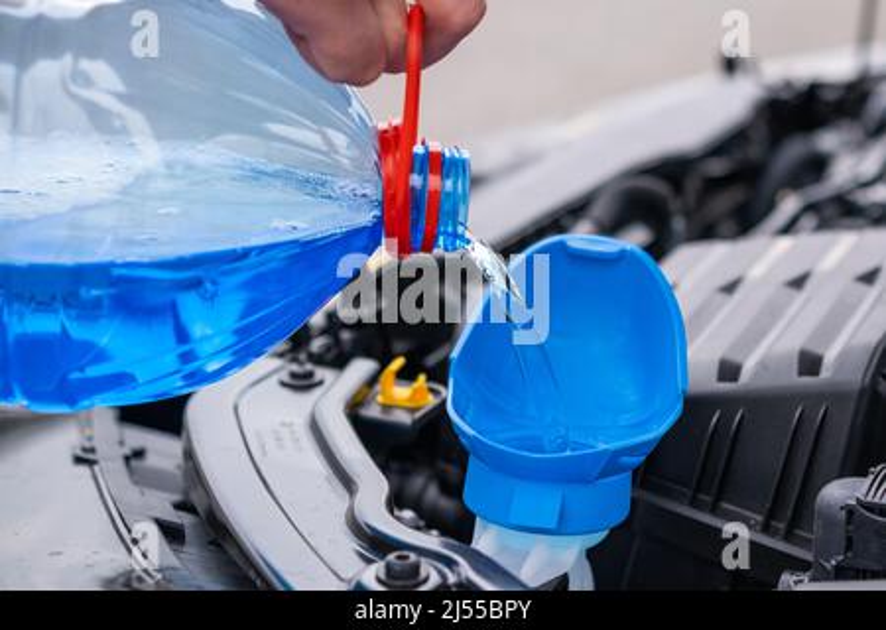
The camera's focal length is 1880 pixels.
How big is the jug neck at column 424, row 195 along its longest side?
roughly 45 mm
